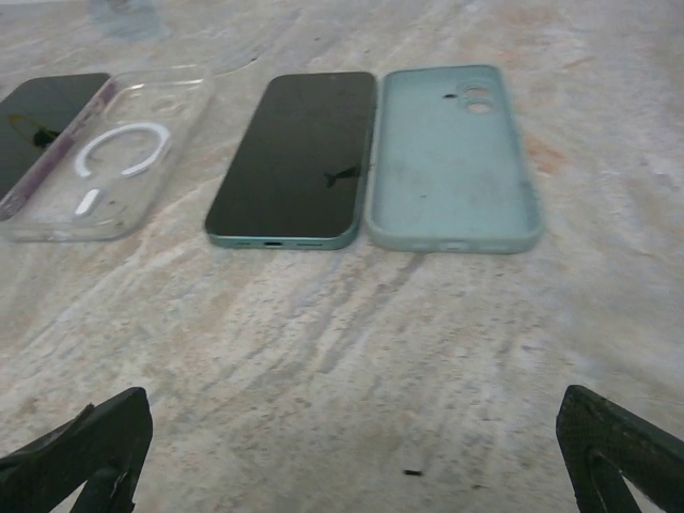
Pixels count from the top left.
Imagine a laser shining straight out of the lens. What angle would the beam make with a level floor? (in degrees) 48°.
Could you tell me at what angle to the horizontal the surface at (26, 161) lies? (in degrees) 1°.
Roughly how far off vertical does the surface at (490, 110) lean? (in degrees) 89°.
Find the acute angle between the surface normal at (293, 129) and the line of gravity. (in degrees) 2°.
